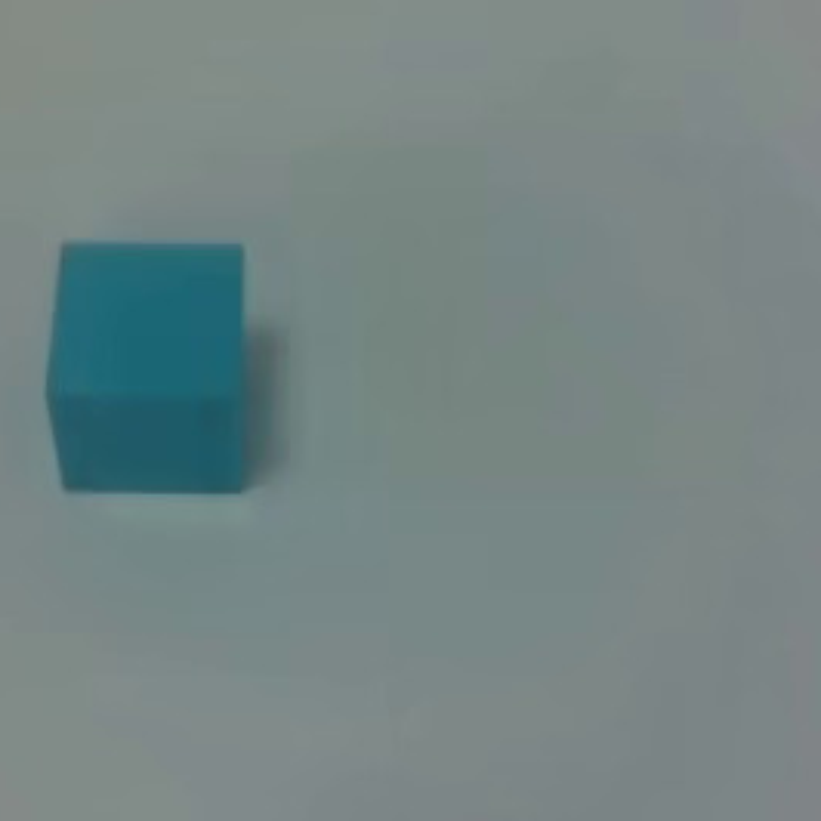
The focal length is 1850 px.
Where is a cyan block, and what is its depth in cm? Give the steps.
Location: (143, 387)
Opposite edges: (145, 245), (145, 492)
Apparent span = 492 - 245 = 247 px
Real span ≈ 5.1 cm
Depth = focal length × real span / apparent span = 1850 × 5.1 / 247 = 38.2 cm
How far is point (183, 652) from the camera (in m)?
0.365
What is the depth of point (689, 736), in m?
0.350
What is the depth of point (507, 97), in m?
0.464
